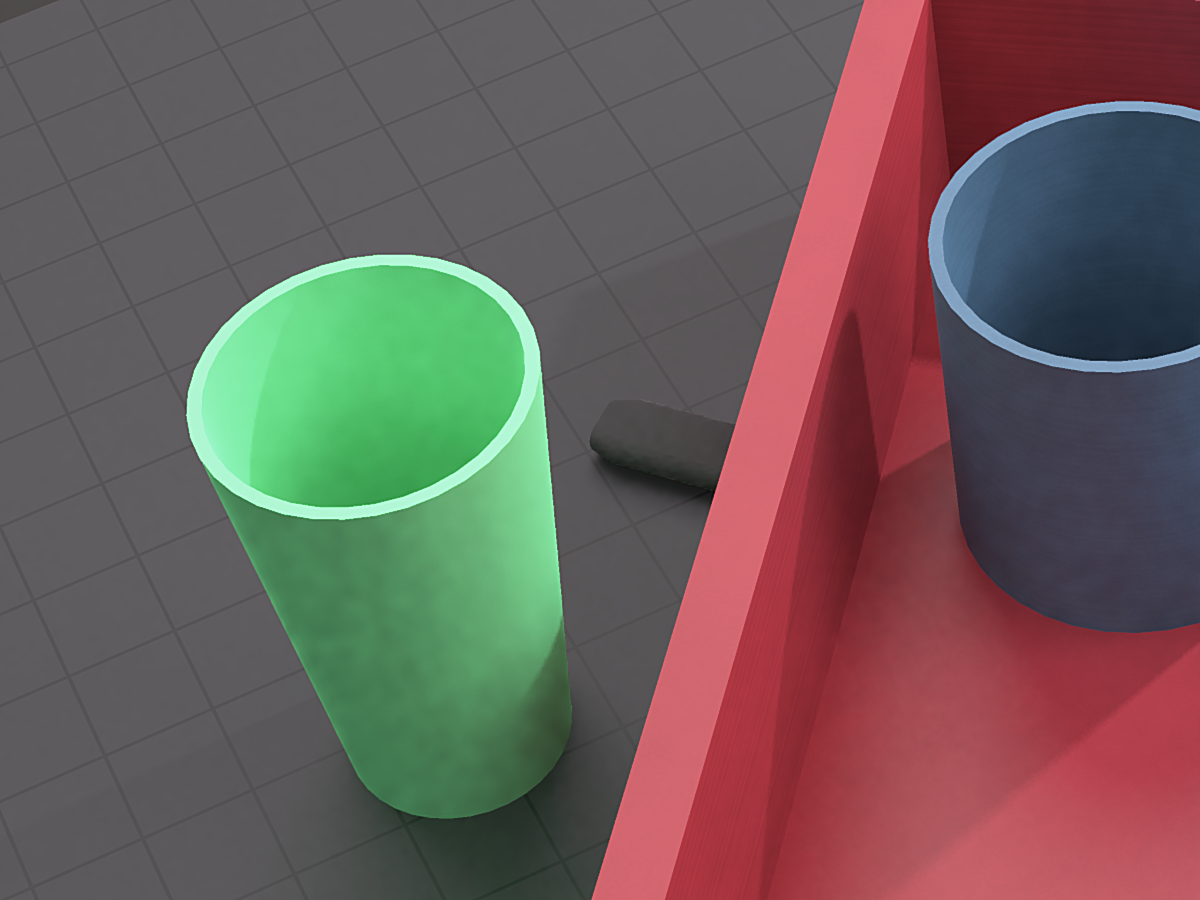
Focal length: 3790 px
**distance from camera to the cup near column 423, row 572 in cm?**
About 75.4 centimetres.

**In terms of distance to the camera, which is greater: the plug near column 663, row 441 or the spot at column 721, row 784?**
The plug near column 663, row 441.

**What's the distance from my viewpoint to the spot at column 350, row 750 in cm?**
About 82.3 centimetres.

